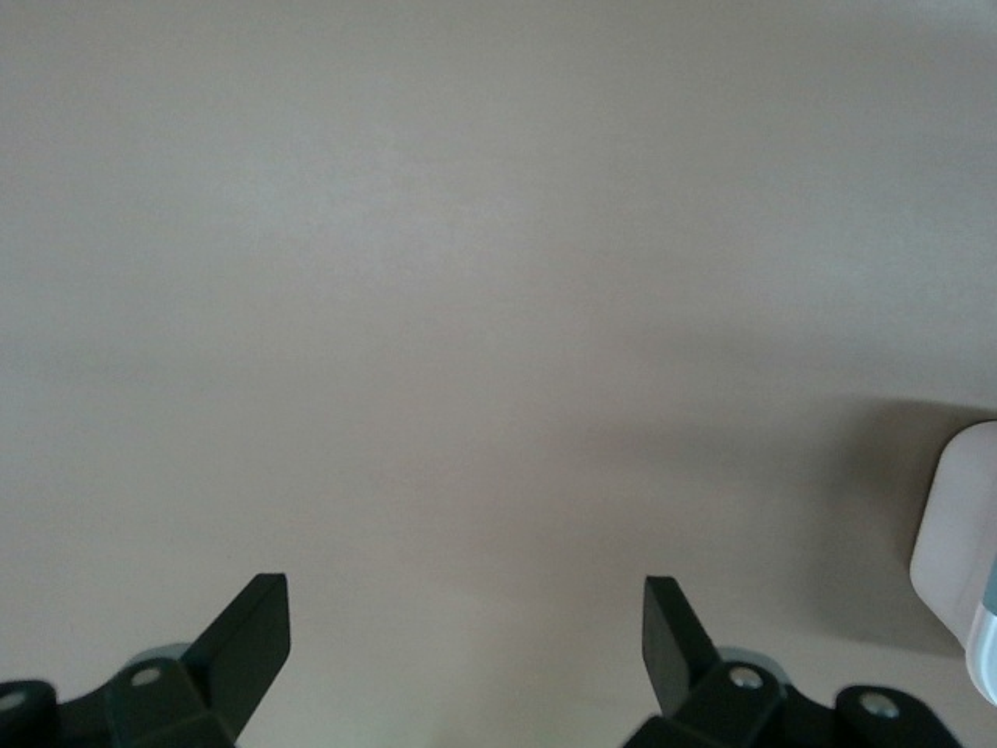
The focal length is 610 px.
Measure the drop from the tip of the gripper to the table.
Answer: About 45 cm
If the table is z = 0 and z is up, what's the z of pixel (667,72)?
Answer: About 0 cm
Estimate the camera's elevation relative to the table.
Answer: About 60 cm
